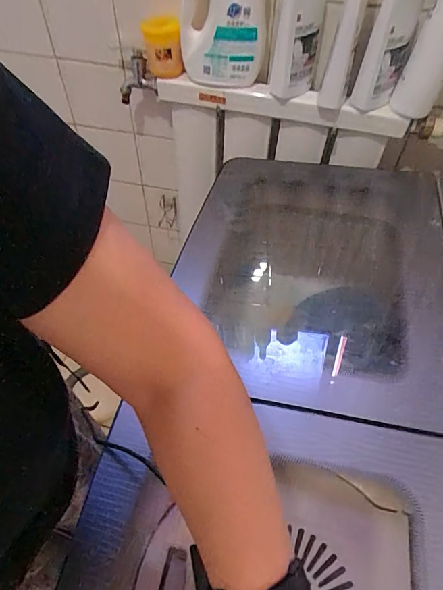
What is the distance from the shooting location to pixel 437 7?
629 mm

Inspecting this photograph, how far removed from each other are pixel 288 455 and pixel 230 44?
2.415 ft

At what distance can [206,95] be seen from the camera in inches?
33.30

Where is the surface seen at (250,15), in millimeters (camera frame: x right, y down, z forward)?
(55, -528, 761)

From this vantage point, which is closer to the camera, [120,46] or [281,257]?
[120,46]

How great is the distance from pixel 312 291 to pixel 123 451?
2.580 feet

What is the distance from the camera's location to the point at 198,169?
1065 mm

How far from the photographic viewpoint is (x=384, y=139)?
818 mm

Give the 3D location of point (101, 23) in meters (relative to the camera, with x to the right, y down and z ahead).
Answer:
(-0.261, -0.591, 0.877)

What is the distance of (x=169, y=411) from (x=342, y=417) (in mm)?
275

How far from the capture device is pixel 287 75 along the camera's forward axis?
0.817 meters

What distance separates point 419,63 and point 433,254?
368 mm

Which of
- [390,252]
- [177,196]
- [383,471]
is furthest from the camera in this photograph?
[177,196]

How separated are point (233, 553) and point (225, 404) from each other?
0.096 meters

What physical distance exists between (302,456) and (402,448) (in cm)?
11.1

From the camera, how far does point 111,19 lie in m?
0.854

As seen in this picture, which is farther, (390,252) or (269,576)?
(390,252)

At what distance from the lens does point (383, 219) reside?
817mm

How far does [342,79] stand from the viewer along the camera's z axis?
76.6 centimetres

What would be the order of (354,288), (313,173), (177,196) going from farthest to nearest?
(177,196) > (354,288) > (313,173)

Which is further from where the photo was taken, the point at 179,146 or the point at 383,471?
the point at 179,146

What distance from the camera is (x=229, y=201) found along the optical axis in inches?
42.08

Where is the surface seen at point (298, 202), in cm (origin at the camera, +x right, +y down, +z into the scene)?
(16.9, -20.5, 89.0)
